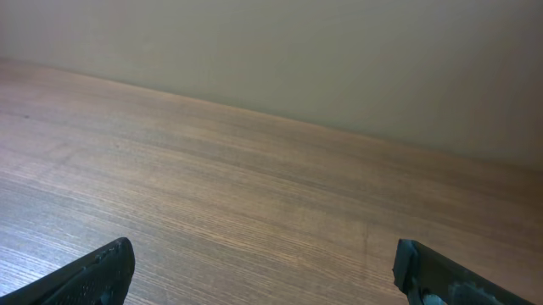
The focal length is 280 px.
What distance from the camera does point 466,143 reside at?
578 mm

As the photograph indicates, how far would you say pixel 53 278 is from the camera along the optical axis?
63 mm

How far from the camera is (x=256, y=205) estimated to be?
374mm

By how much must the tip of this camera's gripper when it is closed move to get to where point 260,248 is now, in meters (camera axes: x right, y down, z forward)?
(-0.009, 0.076, 0.218)

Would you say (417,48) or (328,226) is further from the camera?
(417,48)

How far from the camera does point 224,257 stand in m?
0.298

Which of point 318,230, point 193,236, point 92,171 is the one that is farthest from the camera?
point 92,171

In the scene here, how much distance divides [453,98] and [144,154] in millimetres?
588

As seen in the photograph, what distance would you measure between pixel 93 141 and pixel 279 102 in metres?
0.378

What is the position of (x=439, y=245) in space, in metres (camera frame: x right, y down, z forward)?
(0.218, 0.119, 0.347)

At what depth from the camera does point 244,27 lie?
0.575 meters

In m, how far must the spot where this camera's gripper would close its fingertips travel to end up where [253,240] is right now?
0.239

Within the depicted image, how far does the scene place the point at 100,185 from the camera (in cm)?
37.1

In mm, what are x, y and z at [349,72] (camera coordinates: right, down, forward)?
(168, -164, 568)

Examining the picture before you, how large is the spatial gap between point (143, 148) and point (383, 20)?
0.489m

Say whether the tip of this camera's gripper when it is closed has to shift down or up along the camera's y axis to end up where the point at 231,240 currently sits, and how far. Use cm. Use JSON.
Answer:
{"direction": "down", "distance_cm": 6.8}

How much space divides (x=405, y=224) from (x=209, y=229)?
0.262m

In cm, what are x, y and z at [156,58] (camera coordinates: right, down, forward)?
(-26.9, -22.5, 65.8)

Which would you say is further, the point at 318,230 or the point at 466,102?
the point at 466,102

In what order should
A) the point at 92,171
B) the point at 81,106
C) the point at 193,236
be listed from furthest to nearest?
the point at 81,106, the point at 92,171, the point at 193,236

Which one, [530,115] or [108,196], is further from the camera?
[530,115]

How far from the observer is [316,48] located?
1.841 feet

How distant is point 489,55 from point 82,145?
72.7cm

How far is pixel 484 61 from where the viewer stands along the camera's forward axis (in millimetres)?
502

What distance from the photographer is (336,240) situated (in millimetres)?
336

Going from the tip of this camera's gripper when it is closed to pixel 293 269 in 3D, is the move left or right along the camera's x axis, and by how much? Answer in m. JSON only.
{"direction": "right", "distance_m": 0.026}

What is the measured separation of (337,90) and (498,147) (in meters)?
0.354
